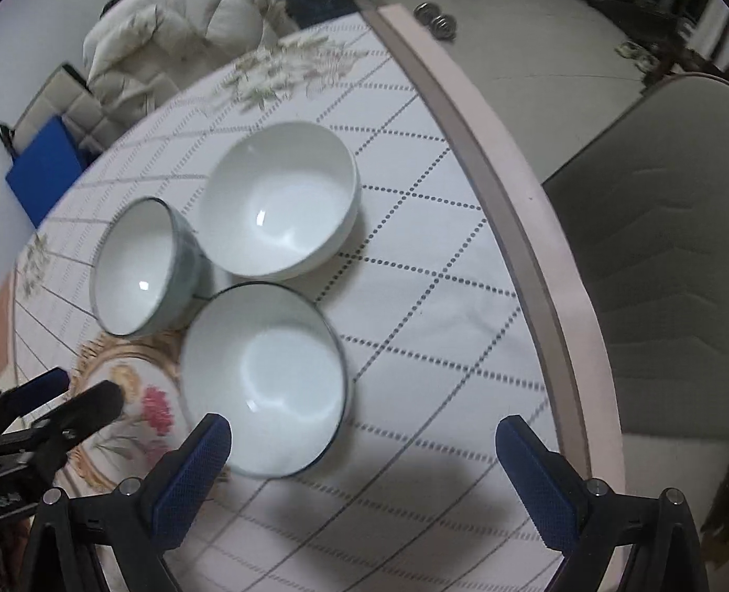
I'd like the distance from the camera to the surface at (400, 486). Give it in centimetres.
20 centimetres
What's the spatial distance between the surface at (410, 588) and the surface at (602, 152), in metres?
0.53 metres
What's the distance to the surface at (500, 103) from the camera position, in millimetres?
967 millimetres
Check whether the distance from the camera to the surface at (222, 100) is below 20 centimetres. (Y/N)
N
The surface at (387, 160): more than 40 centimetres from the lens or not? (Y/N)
N
